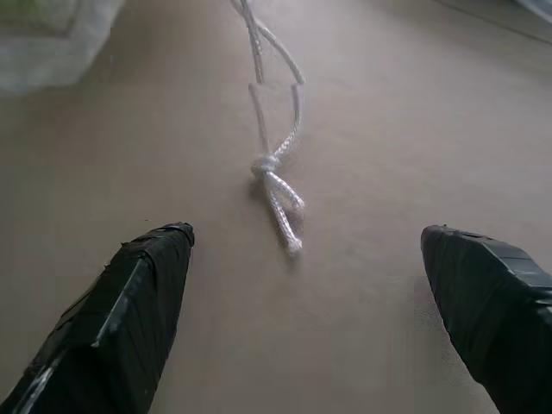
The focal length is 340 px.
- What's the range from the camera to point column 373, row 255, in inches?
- Approximately 4.4 in.
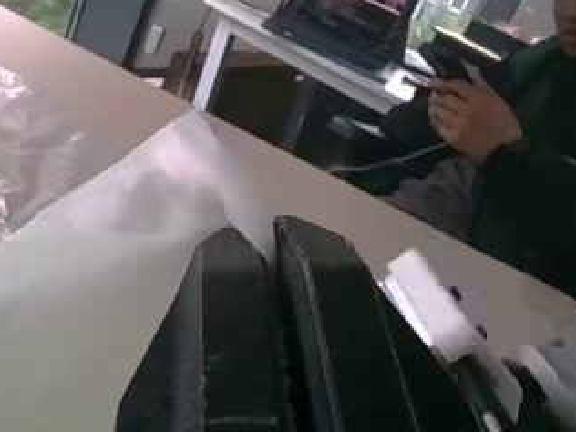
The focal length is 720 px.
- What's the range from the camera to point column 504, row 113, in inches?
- Approximately 37.2 in.
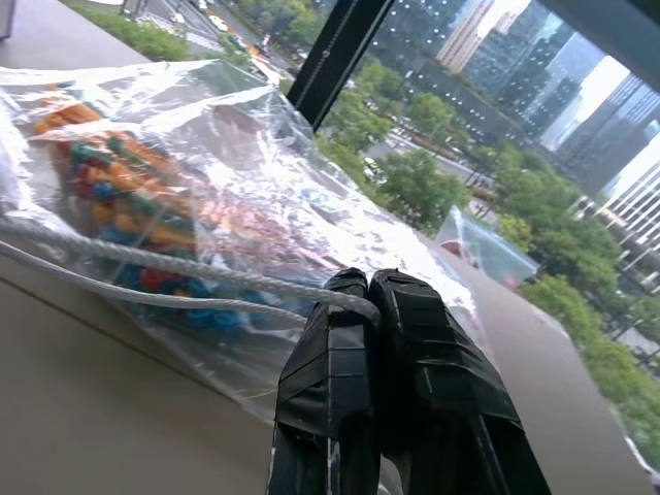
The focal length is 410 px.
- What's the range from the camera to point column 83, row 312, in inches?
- Approximately 8.1 in.
